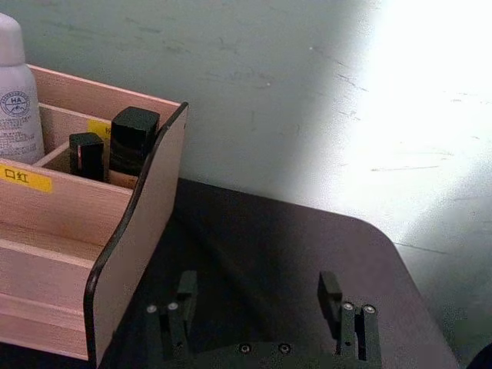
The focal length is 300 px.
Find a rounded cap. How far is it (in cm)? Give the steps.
Location: (12, 55)
Edges: (12, 18), (12, 65)
Size in pixels = 65 - 18 = 47 px
Actual size ≈ 2.9 cm
Distance = focal length * actual size / size in pixels = 300 * 2.9 / 47 = 18.5 cm
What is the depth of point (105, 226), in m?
0.23
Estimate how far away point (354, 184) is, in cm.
45.2
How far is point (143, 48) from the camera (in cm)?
35.8
